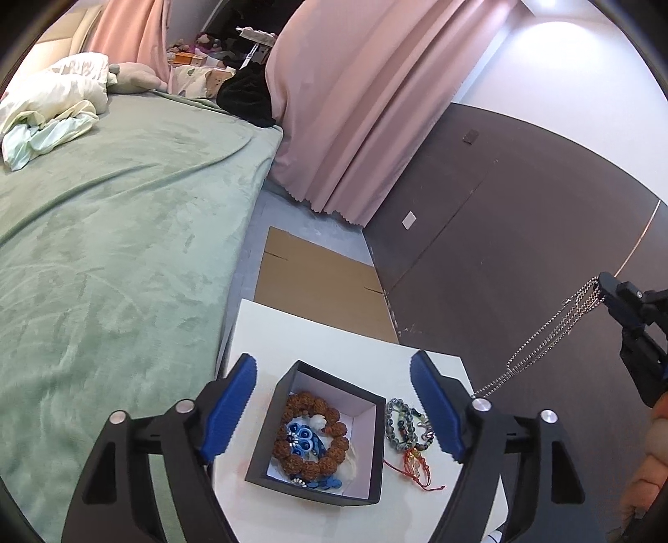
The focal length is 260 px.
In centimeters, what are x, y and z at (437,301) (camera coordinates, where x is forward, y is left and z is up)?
(105.6, -45.3, -6.8)

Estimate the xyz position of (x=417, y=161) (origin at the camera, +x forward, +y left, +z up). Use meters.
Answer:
(1.492, -0.555, 0.828)

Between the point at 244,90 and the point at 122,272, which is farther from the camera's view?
the point at 244,90

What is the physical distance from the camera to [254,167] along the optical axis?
26.48 inches

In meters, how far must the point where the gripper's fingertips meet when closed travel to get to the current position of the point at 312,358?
0.201

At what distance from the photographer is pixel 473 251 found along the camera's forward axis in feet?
3.099

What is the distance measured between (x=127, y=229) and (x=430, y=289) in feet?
3.694

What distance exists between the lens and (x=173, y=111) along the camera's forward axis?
757mm

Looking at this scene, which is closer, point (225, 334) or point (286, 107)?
point (225, 334)

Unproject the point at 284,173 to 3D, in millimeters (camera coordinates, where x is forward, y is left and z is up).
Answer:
(1552, 324, 739)

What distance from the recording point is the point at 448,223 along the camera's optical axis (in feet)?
3.675

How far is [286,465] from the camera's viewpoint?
183 mm

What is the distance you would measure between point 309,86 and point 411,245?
109.0cm

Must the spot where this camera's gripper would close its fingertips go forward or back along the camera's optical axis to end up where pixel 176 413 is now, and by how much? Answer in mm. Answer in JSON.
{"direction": "back", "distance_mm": 66}

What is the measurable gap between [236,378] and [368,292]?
130.1 cm

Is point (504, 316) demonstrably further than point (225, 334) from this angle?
Yes

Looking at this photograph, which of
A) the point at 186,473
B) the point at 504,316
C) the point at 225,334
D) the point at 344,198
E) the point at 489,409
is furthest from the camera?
the point at 344,198

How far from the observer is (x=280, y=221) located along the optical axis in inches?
57.20

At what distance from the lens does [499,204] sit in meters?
0.863

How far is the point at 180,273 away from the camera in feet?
0.978

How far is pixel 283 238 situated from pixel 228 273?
1.005 meters

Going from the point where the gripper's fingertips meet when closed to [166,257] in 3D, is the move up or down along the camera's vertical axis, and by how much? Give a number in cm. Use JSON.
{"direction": "up", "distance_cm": 7.4}

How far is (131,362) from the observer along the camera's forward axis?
18.7cm

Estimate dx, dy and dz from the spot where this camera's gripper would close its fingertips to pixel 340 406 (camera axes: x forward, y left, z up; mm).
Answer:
(129, -7, -97)

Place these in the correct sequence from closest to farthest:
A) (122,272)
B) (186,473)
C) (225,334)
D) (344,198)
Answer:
(186,473) → (122,272) → (225,334) → (344,198)

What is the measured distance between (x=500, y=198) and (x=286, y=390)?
1.086 meters

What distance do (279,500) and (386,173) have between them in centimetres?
168.2
